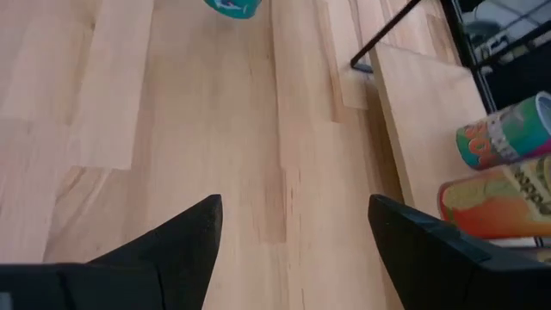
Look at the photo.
The horizontal offset in the image from the tool tip to the pale wooden board located at 104,125 is 15.4 cm left.
Depth-wise, along the approach, the pale wooden board located at 104,125 lies in front of the fingers by 13.4 cm.
